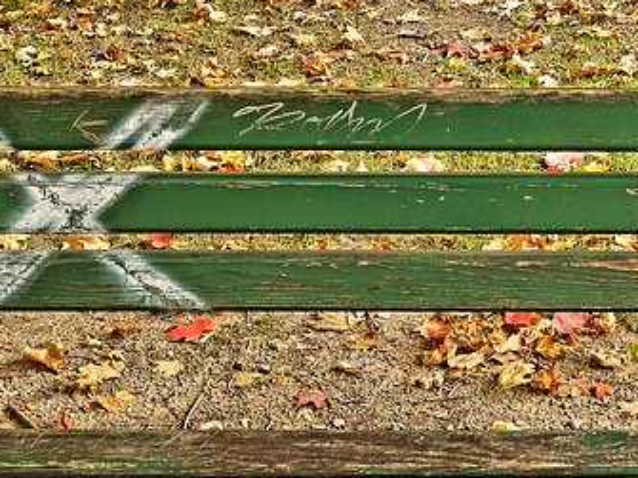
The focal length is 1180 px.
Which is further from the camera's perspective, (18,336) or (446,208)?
(18,336)

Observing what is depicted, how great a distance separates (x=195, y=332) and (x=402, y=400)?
73 cm

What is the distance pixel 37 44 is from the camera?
18.2 feet

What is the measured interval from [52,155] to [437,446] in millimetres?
2877

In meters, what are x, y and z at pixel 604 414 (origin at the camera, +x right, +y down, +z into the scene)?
(0.76, 0.47, 3.12)

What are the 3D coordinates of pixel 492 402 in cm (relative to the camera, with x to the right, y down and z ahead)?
(47, 45, 321)

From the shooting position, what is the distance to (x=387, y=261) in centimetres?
217

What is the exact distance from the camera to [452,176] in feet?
7.03

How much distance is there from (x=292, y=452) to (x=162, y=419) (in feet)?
4.20

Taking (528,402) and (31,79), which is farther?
(31,79)

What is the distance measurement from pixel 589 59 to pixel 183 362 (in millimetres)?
2376

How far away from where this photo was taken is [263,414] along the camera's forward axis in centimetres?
326

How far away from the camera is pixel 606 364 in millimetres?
3301

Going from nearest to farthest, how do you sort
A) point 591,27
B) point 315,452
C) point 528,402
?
point 315,452, point 528,402, point 591,27

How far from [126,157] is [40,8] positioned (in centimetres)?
165

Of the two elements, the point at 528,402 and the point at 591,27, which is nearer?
the point at 528,402

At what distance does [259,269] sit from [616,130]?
702 millimetres

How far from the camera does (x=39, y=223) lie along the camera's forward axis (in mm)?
2239

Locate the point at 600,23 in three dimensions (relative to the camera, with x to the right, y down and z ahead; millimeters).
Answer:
(1283, -982, 5271)

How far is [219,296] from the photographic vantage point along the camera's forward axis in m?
2.22

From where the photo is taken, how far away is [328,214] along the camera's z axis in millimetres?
2171

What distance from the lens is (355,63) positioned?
5.15m

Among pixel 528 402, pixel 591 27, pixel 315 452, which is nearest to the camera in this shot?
pixel 315 452
